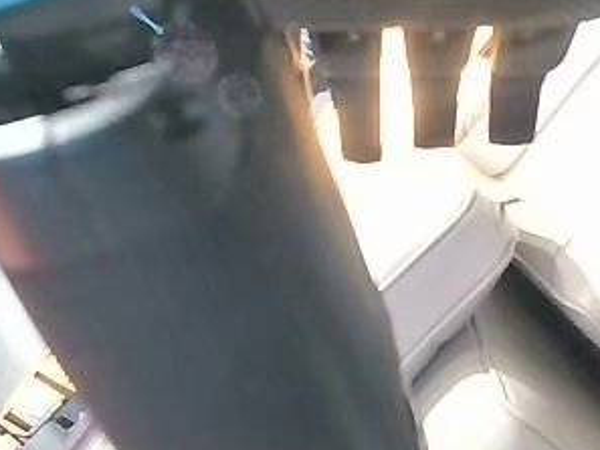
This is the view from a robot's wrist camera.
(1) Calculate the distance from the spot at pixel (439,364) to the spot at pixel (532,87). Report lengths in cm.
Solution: Just about 43.1 cm.
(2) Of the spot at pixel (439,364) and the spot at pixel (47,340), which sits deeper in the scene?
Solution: It would be the spot at pixel (439,364).
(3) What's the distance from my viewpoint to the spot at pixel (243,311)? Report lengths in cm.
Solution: It's about 6.0 cm away.
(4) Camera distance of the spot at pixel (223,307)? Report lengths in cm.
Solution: Looks like 5.9 cm.
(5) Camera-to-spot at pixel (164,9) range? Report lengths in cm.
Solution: 5.3 cm.
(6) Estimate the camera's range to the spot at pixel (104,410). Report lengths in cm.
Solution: Around 6.5 cm.
